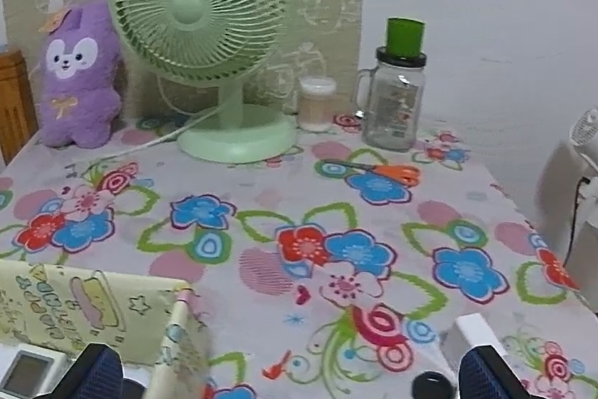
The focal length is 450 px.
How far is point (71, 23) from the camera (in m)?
0.559
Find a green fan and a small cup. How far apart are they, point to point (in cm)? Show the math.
Green fan: at (205, 36), depth ≈ 44.1 cm
Small cup: at (317, 102), depth ≈ 63.8 cm
Gap in the image plane ≈ 13.3 cm
Depth gap = 63.8 − 44.1 = 19.7 cm
Straight-line distance = √(gap in the image plane² + depth gap²) = √(13.3² + 19.7²) = 23.8 cm
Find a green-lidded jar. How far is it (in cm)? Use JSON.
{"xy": [393, 95], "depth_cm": 57.6}
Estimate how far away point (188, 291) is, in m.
0.248
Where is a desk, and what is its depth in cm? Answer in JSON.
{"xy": [363, 193], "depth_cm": 52.2}
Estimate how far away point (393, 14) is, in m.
0.636
